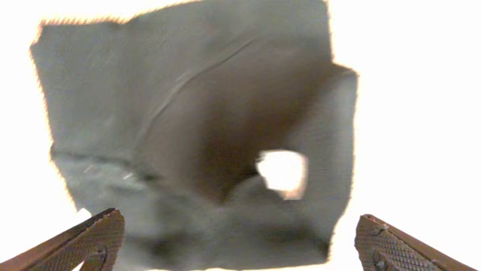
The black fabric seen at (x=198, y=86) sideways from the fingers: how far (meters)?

left: 0.032

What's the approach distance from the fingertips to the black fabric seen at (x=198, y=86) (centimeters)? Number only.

10.9

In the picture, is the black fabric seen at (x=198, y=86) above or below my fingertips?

above

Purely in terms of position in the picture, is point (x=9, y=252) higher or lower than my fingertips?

lower

